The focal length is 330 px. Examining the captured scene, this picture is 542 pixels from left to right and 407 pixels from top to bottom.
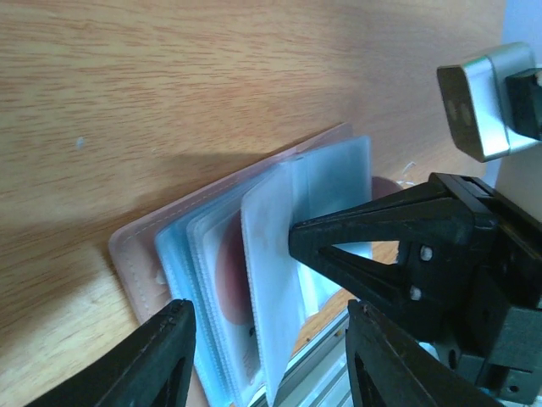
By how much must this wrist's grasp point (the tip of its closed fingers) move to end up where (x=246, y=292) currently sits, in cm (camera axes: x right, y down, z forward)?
(-1.0, 0.5, 4.6)

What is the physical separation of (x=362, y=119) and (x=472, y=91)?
9.7 centimetres

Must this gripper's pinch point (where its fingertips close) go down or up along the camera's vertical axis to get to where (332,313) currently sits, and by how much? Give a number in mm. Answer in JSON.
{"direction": "down", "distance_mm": 44}

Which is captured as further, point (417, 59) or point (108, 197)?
point (417, 59)

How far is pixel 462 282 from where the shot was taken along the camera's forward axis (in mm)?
140

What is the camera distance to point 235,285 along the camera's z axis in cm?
13.5

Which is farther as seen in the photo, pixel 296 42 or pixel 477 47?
pixel 477 47

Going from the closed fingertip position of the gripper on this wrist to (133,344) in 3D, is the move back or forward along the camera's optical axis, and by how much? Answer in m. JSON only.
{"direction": "back", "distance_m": 0.030}

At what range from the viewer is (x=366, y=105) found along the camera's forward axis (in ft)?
0.731

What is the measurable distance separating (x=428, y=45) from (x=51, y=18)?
0.297 m

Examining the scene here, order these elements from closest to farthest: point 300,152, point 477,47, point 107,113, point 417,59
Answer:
1. point 107,113
2. point 300,152
3. point 417,59
4. point 477,47

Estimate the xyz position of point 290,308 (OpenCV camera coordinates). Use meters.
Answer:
(0.011, 0.054, 0.167)

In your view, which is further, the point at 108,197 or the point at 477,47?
the point at 477,47

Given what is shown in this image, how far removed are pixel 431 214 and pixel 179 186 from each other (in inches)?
4.05

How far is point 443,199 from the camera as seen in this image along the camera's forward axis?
5.78 inches

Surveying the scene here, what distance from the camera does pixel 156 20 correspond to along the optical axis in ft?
0.360

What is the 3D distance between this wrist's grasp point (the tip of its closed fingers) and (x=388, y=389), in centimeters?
3.8

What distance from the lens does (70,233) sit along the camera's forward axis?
0.100 m

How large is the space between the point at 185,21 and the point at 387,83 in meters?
0.173

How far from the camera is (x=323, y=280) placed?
0.192 metres

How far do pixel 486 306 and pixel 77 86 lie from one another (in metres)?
0.161

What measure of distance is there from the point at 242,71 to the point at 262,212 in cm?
6.0

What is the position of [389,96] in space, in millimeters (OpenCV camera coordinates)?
(91, -78, 247)

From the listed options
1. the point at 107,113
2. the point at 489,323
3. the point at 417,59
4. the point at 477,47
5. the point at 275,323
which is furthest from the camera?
the point at 477,47

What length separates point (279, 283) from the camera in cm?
15.4

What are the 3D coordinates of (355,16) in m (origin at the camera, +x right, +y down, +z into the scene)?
(0.052, -0.111, 0.197)

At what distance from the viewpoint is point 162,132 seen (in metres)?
0.117
